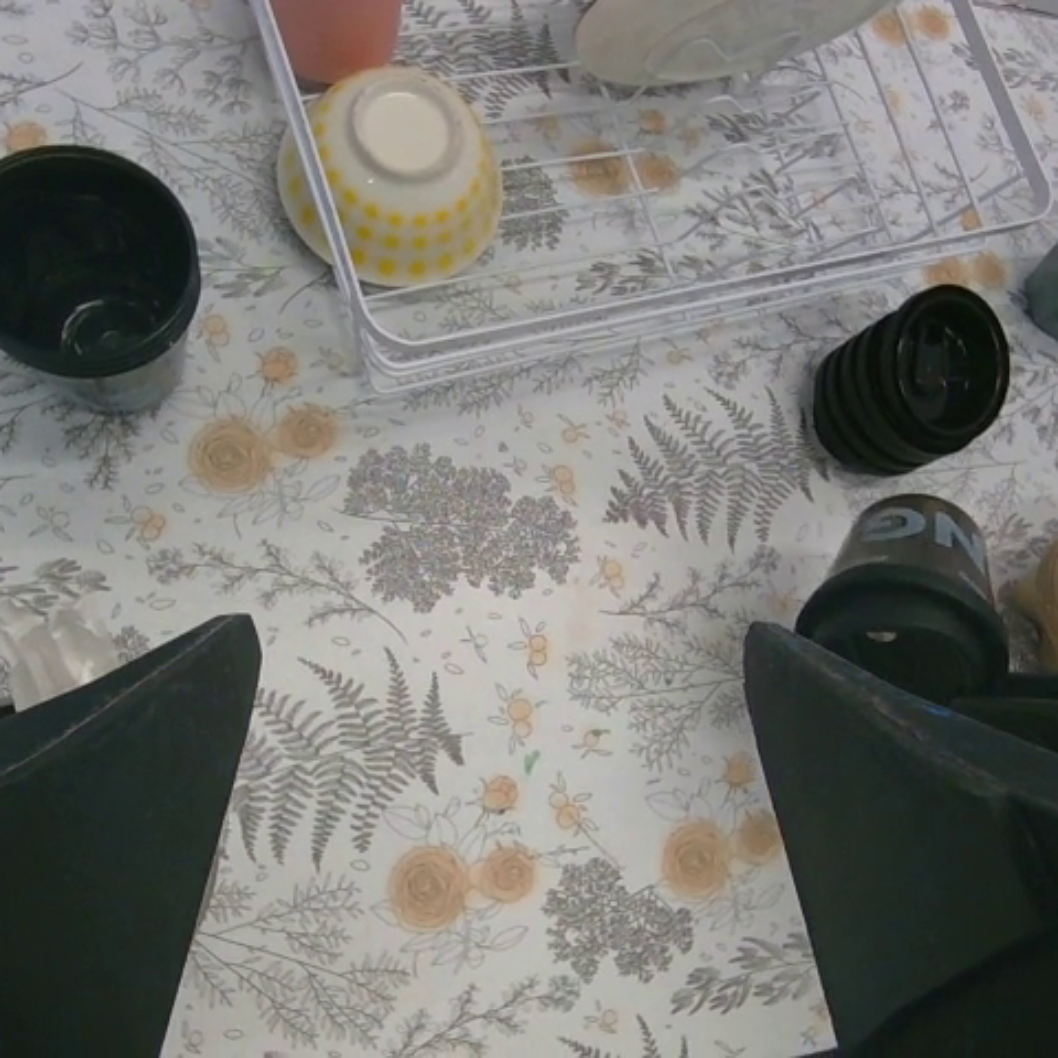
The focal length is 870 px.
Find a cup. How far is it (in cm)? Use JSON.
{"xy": [69, 247], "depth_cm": 37.9}
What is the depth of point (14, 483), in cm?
40.9
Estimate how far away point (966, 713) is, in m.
0.36
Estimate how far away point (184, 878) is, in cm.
11.8
